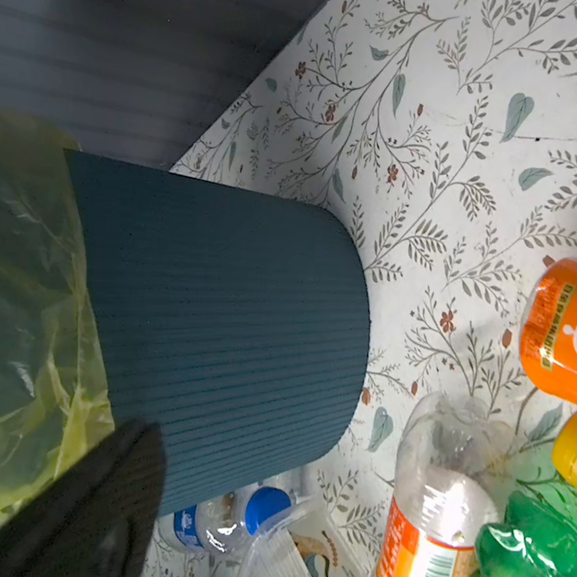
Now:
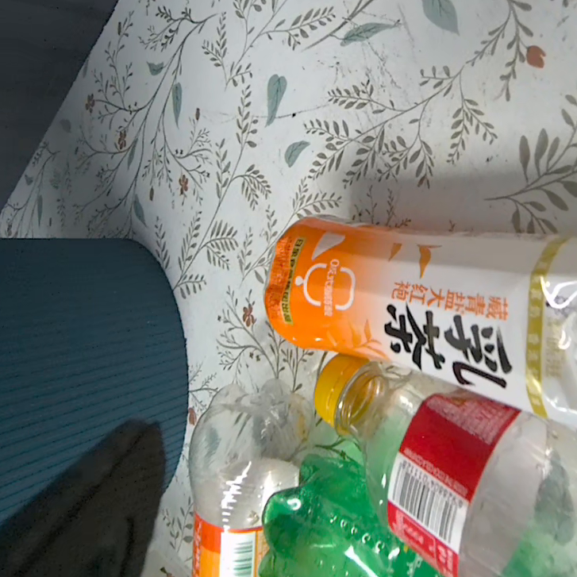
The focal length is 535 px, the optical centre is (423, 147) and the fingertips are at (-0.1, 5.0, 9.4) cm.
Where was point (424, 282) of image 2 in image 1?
out of view
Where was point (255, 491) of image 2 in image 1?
[456, 508]
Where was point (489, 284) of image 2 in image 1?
out of view
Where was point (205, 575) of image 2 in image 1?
[399, 572]
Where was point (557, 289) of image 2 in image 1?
out of view
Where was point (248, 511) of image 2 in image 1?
[448, 526]
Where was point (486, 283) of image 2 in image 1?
out of view
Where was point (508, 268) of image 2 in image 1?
out of view
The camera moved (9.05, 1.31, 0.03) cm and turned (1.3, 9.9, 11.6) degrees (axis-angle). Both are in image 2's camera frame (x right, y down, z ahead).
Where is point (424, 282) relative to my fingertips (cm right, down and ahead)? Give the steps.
In image 1: out of view, so can't triangulate
Depth ~ 20.1 cm
Right of the camera ~ 0.0 cm
Down from the camera ~ 4.8 cm
Offset = (right, down, depth) - fingertips = (0.0, 4.8, 20.1) - (-0.1, 5.0, 9.4) = (0.1, -0.2, 10.7) cm
Between the fingers? no
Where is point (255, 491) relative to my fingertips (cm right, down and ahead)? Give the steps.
In image 1: (456, 508)
Lens distortion: small
With the camera's turn undone = (456, 508) rotated by (-1.3, -9.9, -11.6) degrees = (438, 518)
Parallax in x = 438 - 255 = 183 px
Pixels from centre = 438 - 423 = 15 px
Depth = (focal length * move right - pixels from centre * move ahead) / parallax = (535 * 9.05 - 15 * 0.03) / 183 = (4841.75 - 0.45) / 183 = 4841.3 / 183 = 26.5 cm
Right of the camera ~ -8.2 cm
Down from the camera ~ 16.0 cm
Offset = (right, down, depth) - fingertips = (-8.2, 16.0, 26.5) - (-0.1, 5.0, 9.4) = (-8.1, 11.0, 17.1) cm
Between the fingers? no
